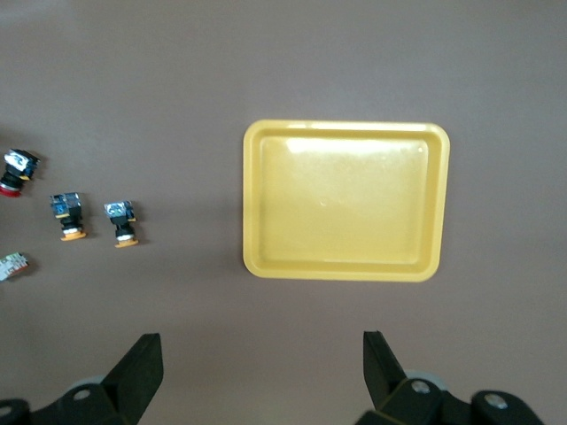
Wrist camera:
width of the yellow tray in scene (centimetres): 33
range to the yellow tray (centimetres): 59
